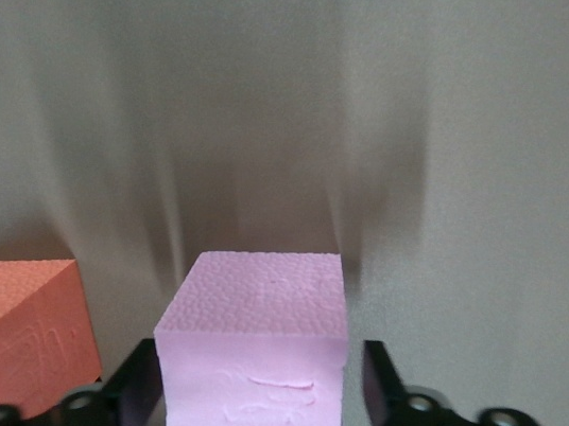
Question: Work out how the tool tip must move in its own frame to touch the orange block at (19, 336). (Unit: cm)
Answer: left 9; up 2; back 1

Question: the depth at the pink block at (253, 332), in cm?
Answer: 12

